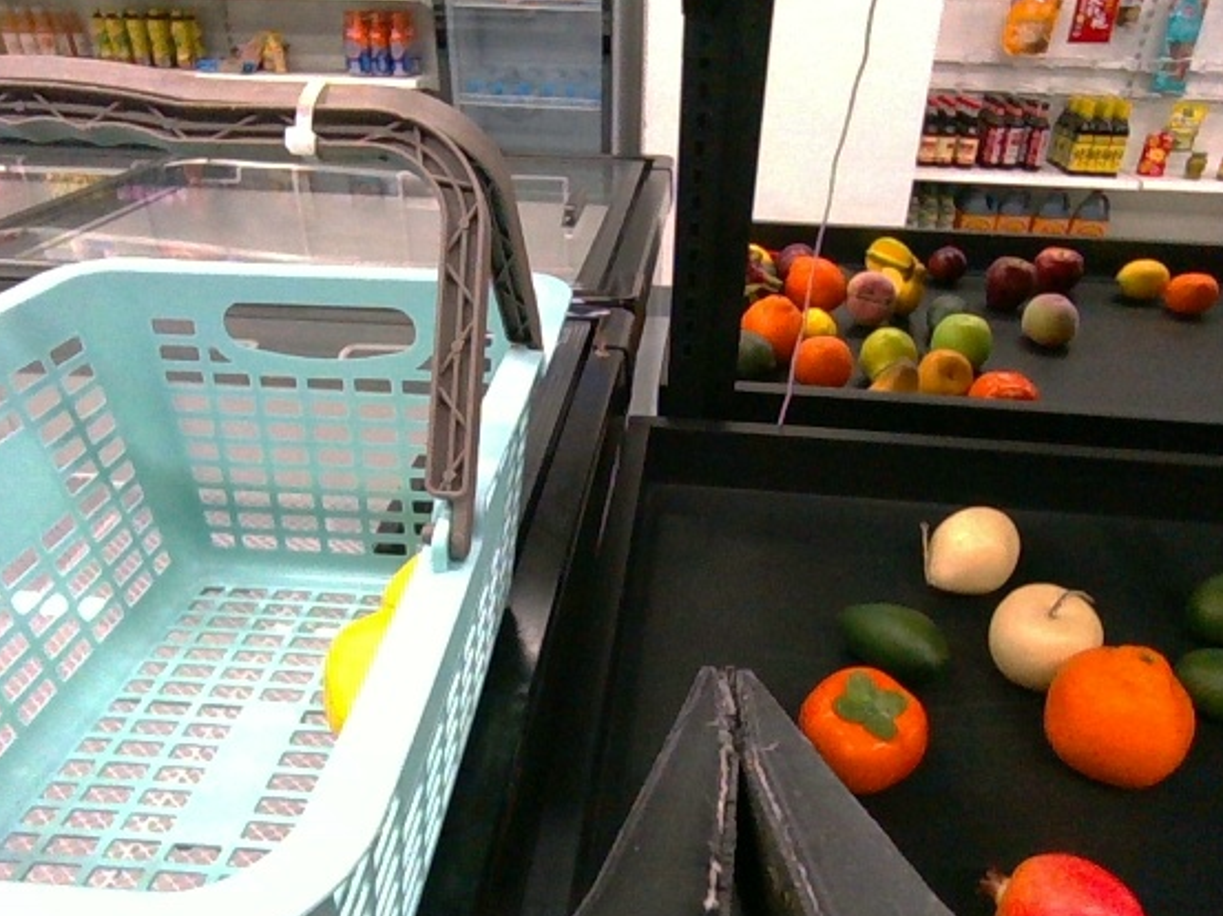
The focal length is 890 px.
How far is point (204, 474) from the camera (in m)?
0.512
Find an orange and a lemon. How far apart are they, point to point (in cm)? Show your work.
Orange: at (1117, 722), depth ≈ 59.3 cm
Lemon: at (357, 644), depth ≈ 40.6 cm
Difference across the image ≈ 46.0 cm
Depth difference = 59.3 − 40.6 = 18.7 cm
Straight-line distance = √(difference across the image² + depth difference²) = √(46.0² + 18.7²) = 49.7 cm
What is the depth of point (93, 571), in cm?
45.9
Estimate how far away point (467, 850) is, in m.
0.388
